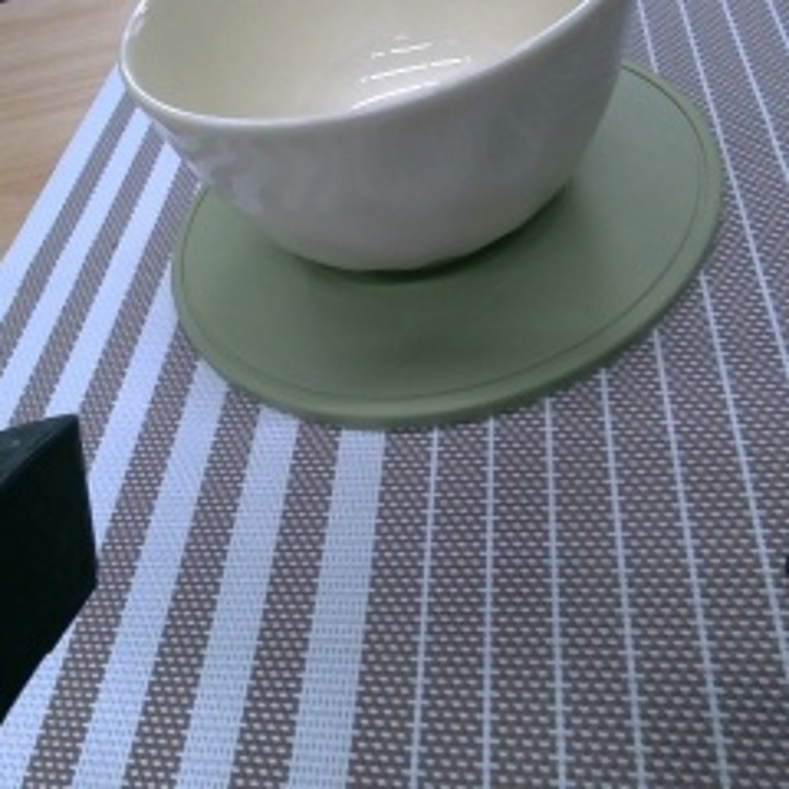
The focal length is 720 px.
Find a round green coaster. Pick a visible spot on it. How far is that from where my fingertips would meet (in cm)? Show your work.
Where the fingertips would meet: pixel (436, 435), depth: about 11.2 cm
Round green coaster: pixel (458, 320), depth: about 17.9 cm
Ahead = object depth - fingertip depth = 17.9 - 11.2 = 6.7 cm
Right of the fingertips: about 1.1 cm
Down from the fingertips: about -2.5 cm
Straight-line distance = sqrt(ahead^2 + right^2 + down^2) = sqrt(6.7^2 + 1.1^2 + (-2.5)^2) = 7.2 cm
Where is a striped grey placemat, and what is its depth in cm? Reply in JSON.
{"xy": [507, 606], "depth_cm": 13.9}
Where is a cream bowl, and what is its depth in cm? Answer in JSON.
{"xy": [376, 113], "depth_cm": 12.5}
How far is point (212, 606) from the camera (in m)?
0.15
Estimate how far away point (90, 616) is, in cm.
16.1
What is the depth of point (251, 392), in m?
0.18
